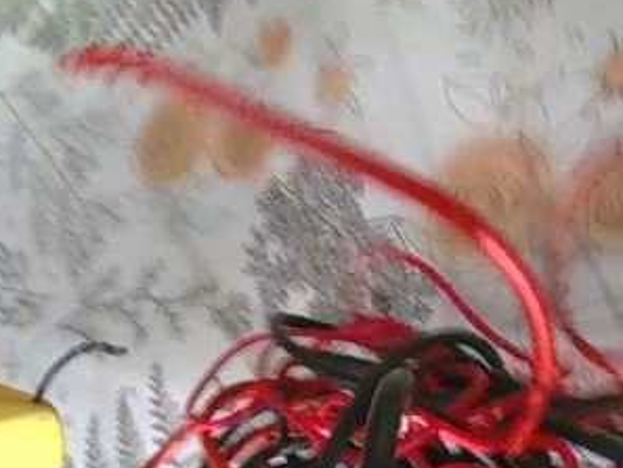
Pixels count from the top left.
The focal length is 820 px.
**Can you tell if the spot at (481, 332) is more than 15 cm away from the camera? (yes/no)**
yes

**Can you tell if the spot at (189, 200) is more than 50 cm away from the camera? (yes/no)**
no

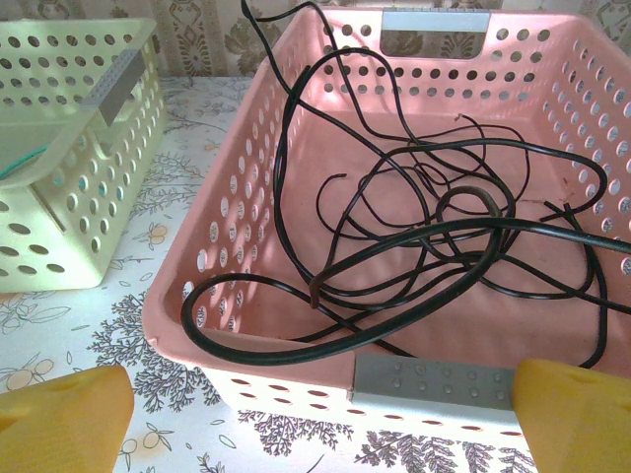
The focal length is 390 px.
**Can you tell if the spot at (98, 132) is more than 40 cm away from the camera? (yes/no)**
no

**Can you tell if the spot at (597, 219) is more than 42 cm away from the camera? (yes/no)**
no

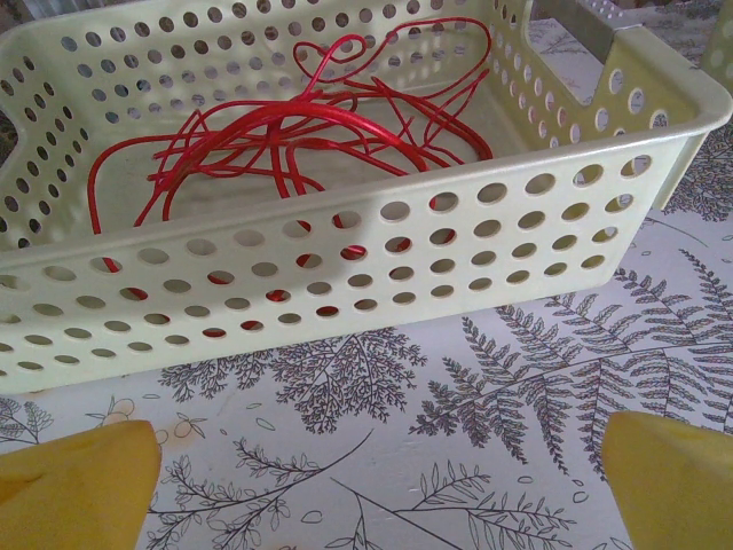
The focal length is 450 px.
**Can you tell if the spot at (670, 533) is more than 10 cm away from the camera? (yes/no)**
no

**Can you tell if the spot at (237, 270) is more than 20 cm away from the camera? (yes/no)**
no

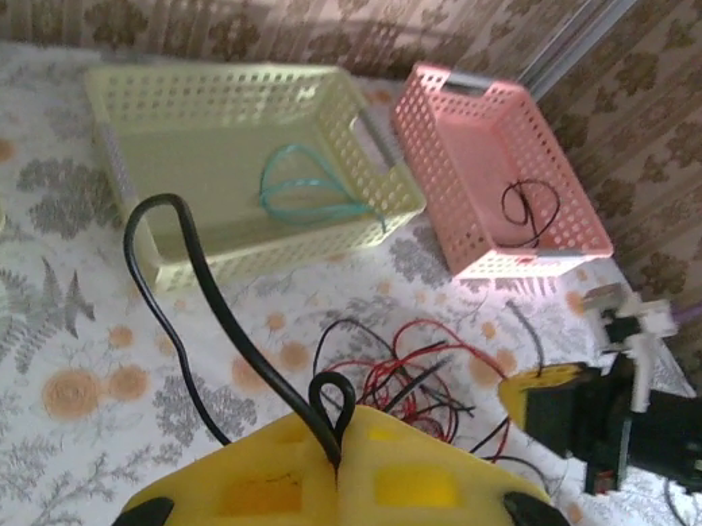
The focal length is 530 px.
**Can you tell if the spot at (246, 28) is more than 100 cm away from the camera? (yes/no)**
no

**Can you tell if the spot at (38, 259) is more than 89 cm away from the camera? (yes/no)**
no

